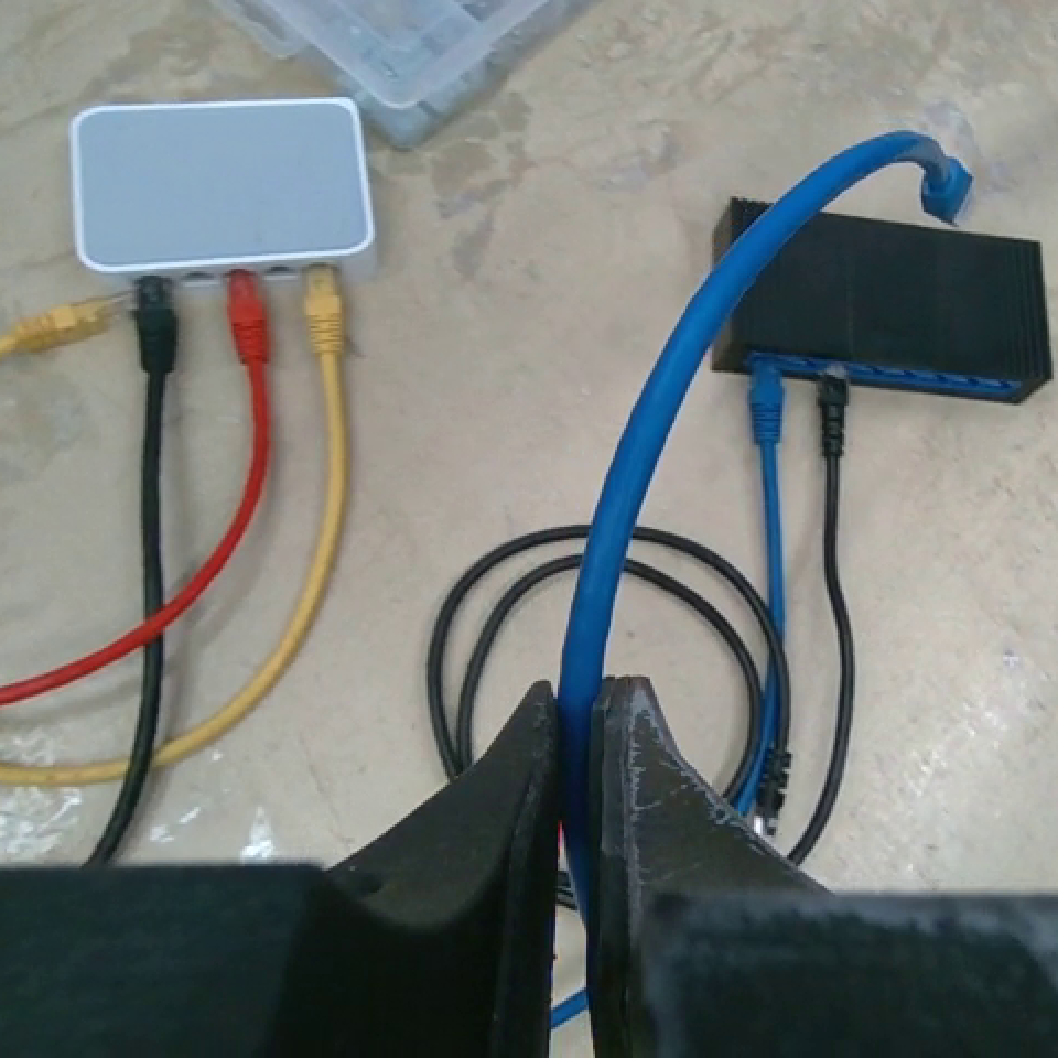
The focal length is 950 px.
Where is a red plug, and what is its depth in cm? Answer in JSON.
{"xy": [245, 292], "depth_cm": 35.0}
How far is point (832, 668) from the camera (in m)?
0.370
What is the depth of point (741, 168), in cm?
42.1
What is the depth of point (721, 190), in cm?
41.6
